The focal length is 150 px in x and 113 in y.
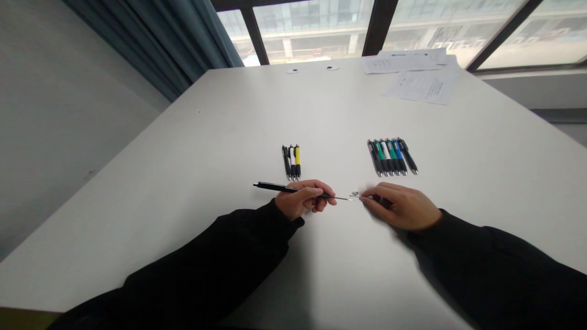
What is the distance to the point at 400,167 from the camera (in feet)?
1.040

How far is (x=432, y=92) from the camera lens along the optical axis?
1.571 ft

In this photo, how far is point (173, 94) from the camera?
1.162 metres

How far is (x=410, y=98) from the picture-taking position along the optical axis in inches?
18.94

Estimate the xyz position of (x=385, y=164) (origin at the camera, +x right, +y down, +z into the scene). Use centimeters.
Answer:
(21.5, -0.2, 32.8)

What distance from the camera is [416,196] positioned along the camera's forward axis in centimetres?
21.6

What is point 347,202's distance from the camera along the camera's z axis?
0.296 m

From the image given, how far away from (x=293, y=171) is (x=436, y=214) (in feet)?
0.893

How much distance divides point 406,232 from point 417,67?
867 millimetres

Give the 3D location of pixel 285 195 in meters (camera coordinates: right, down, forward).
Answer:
(-0.012, 0.067, 0.238)

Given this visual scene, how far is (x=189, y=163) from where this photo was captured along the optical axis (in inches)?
16.24

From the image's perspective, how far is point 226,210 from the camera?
0.319 metres

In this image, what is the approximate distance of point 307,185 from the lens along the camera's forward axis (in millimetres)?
256

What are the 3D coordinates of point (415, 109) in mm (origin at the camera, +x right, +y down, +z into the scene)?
(403, -243, 454)
